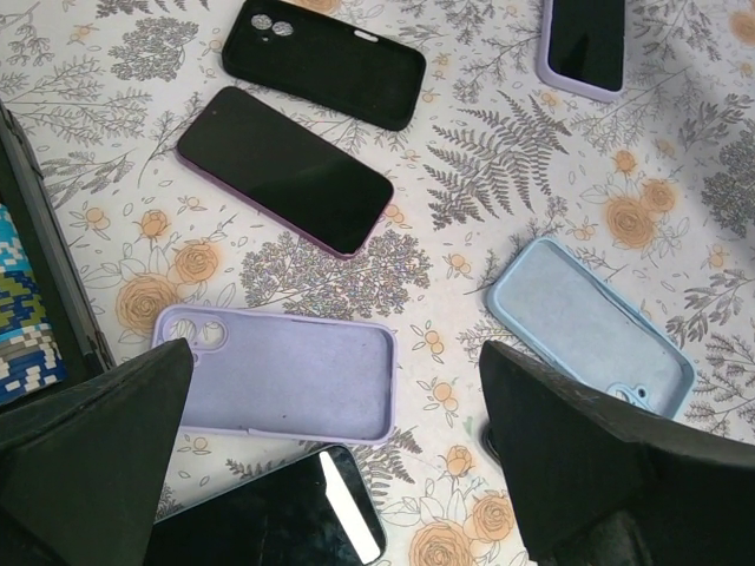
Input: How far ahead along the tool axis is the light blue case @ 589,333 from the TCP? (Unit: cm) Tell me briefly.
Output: Approx. 12.8 cm.
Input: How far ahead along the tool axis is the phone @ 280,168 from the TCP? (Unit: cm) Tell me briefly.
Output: Approx. 21.1 cm.
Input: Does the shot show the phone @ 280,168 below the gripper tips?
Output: No.
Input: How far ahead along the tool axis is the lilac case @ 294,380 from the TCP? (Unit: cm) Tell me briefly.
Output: Approx. 7.8 cm.
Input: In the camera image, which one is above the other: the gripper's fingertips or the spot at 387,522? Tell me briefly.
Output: The gripper's fingertips appear above the spot at 387,522 in the camera image.
